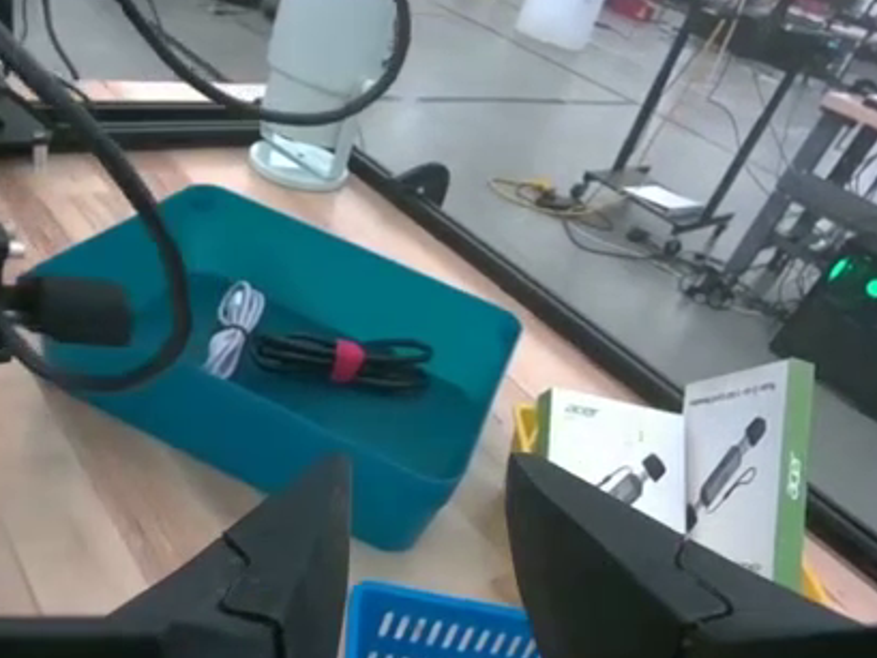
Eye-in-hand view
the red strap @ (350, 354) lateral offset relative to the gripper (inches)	0.8 to the left
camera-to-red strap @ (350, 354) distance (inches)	17.6
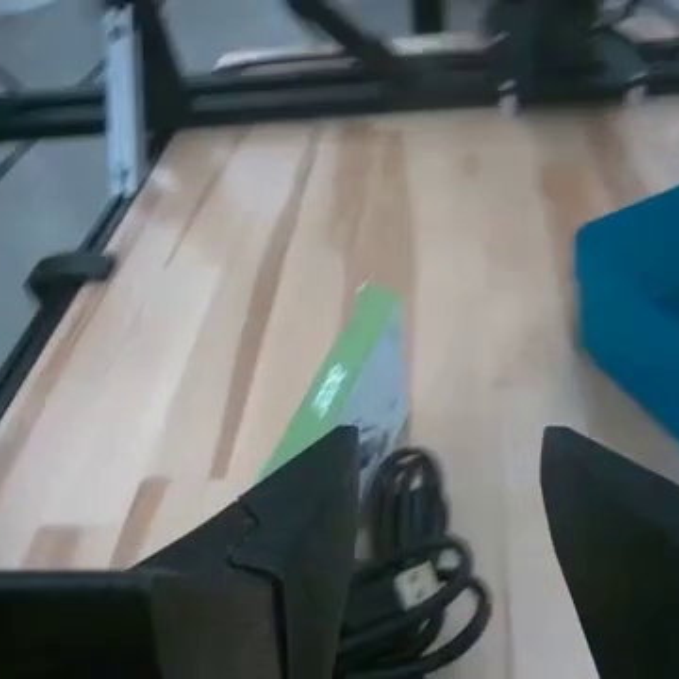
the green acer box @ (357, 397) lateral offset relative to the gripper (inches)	1.0 to the left
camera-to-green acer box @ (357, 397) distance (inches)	9.0
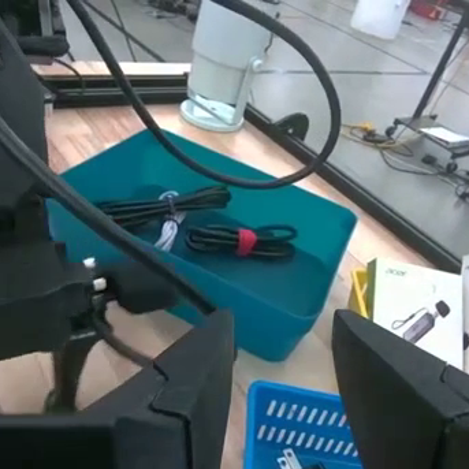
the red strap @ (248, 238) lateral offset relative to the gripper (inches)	0.2 to the left
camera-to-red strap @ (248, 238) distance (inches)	17.7
